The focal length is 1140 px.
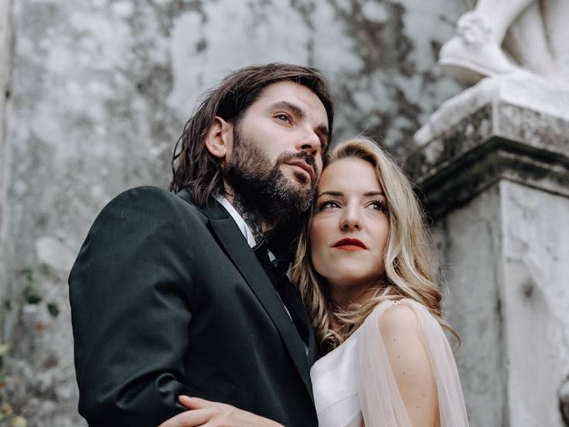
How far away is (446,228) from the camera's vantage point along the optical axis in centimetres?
391

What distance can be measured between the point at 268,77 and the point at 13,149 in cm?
187

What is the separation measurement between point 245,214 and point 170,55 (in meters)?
2.37

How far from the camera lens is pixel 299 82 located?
2918mm

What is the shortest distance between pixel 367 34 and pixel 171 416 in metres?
3.74

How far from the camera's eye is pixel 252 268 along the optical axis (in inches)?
95.8

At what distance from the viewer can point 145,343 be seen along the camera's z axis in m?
2.12

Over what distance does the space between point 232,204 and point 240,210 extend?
25 mm

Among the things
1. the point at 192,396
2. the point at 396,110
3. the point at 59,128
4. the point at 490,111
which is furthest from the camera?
the point at 396,110

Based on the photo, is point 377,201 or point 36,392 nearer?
point 377,201

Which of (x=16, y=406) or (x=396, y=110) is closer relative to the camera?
(x=16, y=406)

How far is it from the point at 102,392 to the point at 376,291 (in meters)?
0.87

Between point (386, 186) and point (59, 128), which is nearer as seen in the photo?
point (386, 186)

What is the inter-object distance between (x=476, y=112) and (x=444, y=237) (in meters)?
0.45

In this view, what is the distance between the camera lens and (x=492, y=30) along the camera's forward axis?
414 centimetres

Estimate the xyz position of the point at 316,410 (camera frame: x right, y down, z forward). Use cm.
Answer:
(7, 43, 247)

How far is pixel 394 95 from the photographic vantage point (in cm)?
548

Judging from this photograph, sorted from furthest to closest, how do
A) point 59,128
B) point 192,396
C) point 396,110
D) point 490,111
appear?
point 396,110 > point 59,128 > point 490,111 > point 192,396

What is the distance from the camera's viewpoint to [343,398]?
8.12 feet

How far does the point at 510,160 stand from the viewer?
366 cm

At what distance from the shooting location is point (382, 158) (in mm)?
2918

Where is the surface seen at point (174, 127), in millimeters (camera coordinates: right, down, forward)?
(-467, -364, 4828)

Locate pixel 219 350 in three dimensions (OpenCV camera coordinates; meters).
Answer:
(-0.13, 0.27, 2.24)
